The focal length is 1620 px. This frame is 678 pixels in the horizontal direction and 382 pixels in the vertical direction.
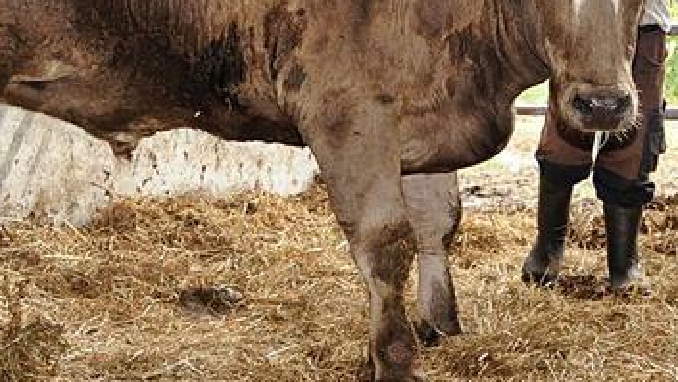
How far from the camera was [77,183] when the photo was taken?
23.8 ft

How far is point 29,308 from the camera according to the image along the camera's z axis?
5.82m

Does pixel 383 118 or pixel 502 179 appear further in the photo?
pixel 502 179

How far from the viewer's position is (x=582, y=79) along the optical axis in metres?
4.17

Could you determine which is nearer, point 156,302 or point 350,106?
point 350,106

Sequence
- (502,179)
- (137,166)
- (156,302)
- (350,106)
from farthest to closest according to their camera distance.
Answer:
(502,179)
(137,166)
(156,302)
(350,106)

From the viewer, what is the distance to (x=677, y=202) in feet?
25.1

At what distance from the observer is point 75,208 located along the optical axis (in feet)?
23.8

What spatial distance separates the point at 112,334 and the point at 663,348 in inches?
71.6

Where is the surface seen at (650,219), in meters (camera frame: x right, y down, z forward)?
(1.43, 0.13, 7.41)

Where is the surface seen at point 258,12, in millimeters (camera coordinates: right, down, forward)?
(-227, -503, 4574)

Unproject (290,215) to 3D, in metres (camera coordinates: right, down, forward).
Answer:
(-0.22, 0.11, 7.49)

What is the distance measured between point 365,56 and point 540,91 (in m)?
13.1

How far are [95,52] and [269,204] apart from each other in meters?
3.03

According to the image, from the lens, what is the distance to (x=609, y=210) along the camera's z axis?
20.0 feet

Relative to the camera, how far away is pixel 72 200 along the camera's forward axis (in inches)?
285

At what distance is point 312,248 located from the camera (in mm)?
6848

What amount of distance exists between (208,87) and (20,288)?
49.3 inches

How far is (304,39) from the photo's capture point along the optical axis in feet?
14.8

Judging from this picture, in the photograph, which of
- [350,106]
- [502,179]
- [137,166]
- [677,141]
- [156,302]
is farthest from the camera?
[677,141]

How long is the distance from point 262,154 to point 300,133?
3356 millimetres

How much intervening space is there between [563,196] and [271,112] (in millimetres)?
1840

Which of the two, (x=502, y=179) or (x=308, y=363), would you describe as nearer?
(x=308, y=363)
